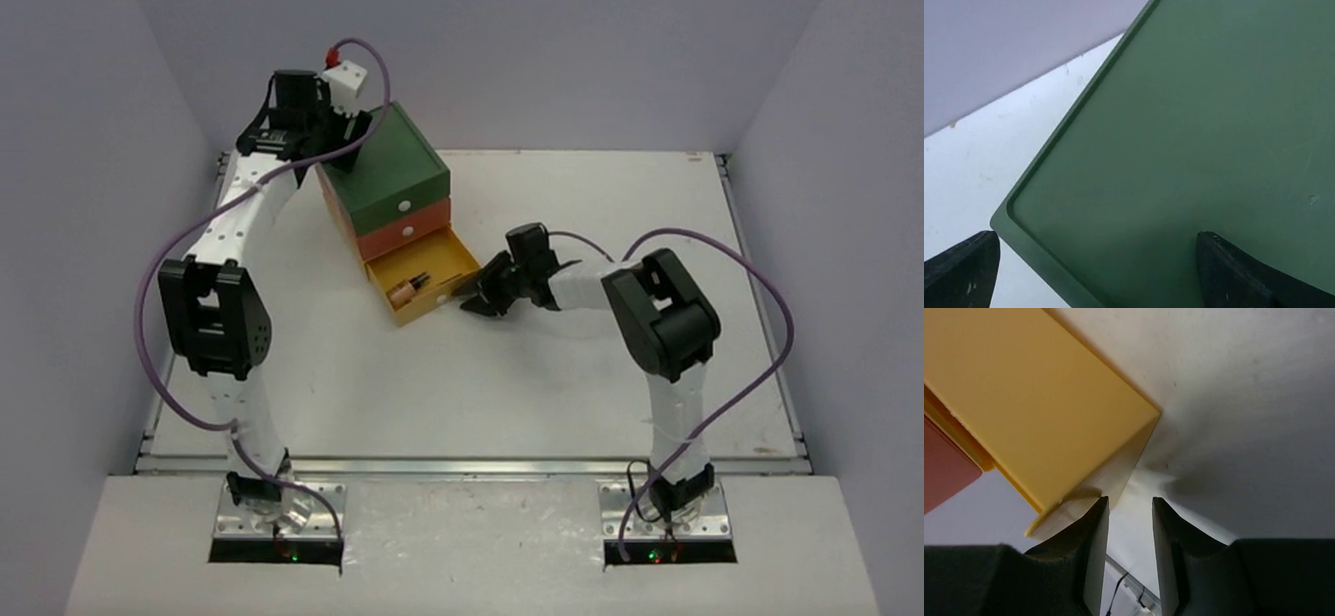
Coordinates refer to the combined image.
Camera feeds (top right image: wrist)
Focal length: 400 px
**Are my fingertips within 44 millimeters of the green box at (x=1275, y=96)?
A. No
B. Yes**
A. No

